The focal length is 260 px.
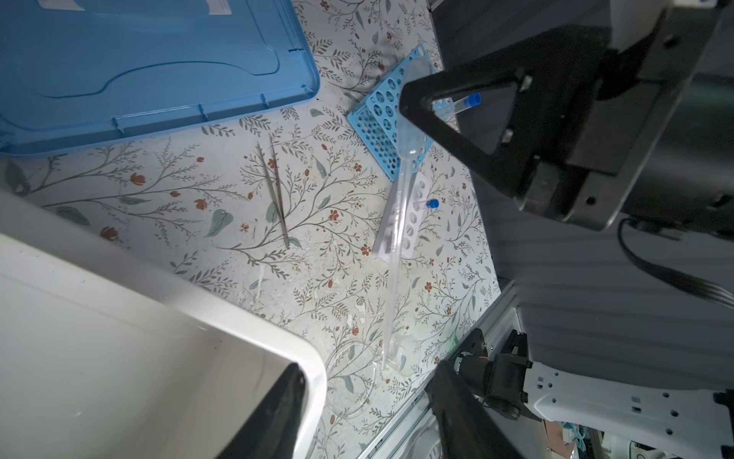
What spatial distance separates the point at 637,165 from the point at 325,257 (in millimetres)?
325

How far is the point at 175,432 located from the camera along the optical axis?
0.817 feet

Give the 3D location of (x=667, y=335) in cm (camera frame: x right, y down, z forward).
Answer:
(60.3, 19.9, 51.7)

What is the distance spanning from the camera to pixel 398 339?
17.17 inches

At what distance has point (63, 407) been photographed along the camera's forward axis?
0.208 metres

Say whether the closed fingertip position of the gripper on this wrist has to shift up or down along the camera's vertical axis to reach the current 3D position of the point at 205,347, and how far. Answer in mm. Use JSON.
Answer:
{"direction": "down", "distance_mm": 65}

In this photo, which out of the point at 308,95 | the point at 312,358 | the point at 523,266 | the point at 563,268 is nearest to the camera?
the point at 312,358

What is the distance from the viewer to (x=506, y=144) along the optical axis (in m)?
0.124

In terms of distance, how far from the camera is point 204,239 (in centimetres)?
28.0

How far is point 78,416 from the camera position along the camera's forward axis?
212 mm

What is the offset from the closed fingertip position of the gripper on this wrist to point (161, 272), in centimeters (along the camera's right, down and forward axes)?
(-9.7, -3.2, 2.8)

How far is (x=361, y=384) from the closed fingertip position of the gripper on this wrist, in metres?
0.331

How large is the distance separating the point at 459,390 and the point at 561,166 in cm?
9.1

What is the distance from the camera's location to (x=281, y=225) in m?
0.334

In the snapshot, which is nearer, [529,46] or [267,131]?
[529,46]

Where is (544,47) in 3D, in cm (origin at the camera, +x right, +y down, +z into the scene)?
(7.4, -7.1, 10.8)

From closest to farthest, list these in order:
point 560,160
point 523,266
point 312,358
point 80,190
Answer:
point 560,160 → point 312,358 → point 80,190 → point 523,266

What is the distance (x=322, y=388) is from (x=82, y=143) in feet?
0.922

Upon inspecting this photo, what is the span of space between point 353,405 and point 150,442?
0.754 feet

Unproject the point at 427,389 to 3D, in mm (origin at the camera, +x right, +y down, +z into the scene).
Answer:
(108, 268, 463)

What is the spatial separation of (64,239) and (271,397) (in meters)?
0.108

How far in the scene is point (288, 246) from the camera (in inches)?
13.16

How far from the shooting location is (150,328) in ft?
0.806

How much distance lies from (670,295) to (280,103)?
771 mm

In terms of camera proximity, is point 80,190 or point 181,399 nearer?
point 80,190

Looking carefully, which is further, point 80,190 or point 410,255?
point 410,255

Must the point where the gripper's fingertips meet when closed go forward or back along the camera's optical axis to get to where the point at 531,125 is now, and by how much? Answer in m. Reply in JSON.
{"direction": "forward", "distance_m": 0.022}
